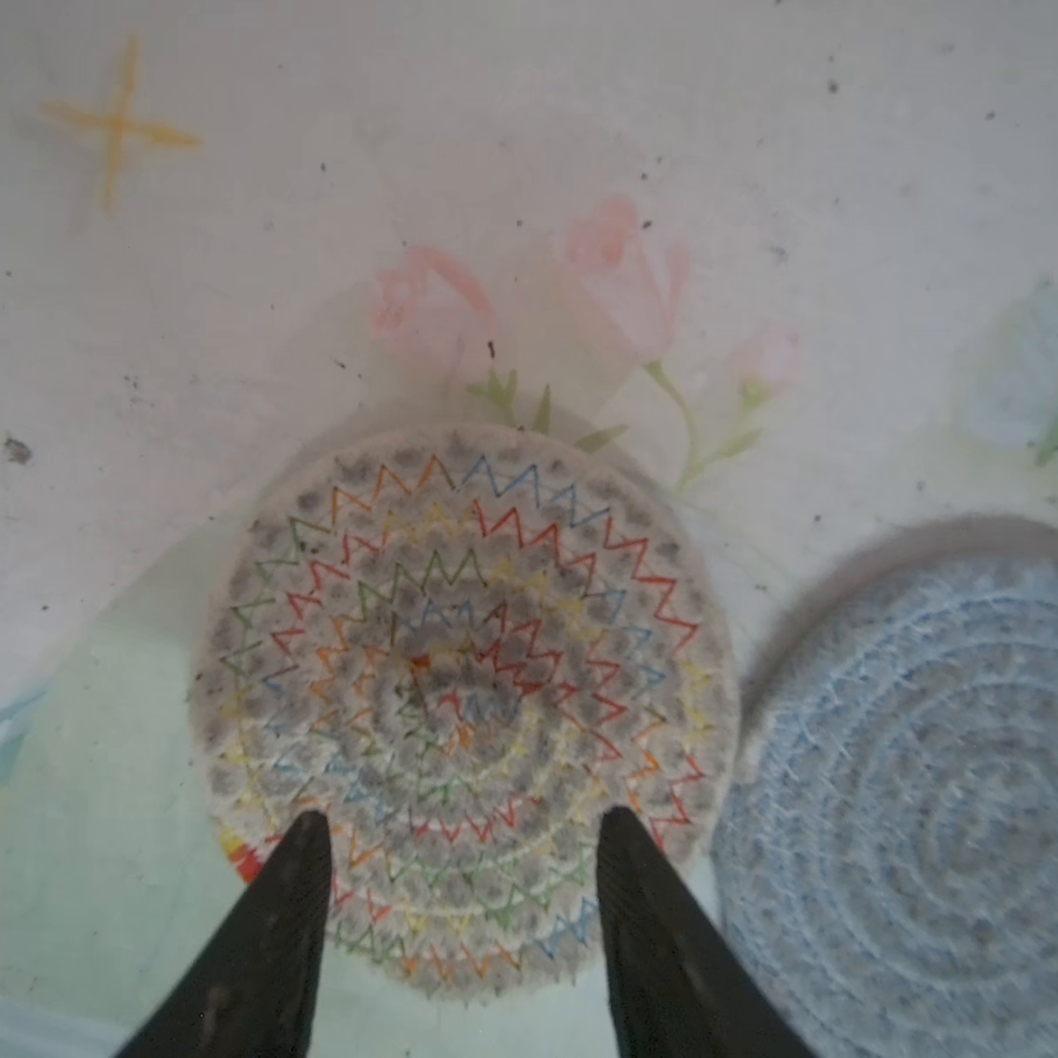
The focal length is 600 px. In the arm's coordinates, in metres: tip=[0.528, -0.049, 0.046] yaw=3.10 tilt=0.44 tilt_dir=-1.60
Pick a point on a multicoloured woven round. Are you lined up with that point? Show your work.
Multicoloured woven round: pixel (467, 666)
Going straight down, the gripper lands at: (462, 779)
Error right in the picture ≈ 0.001 m
Error up in the picture ≈ 0.022 m
Picture right, in the arm's axes = (cos(yaw), sin(yaw)) = (cos(3.10), sin(3.10)) = (-0.999, 0.042)
Picture up, in the arm's axes = (-sin(yaw), cos(yaw)) = (-0.042, -0.999)
Move = error right × picture right + error up × picture up = 0.001 × (-0.999, 0.042) + 0.022 × (-0.042, -0.999) = (-0.002, -0.022) m
Goal = tip + move = (0.528, -0.049) + (-0.002, -0.022) = (0.526, -0.071) m
Distance to move = √((-0.002)² + (-0.022)²) = 0.022 m
Lined up (within 0.02 m)? 0.022 ≥ 0.02, so no
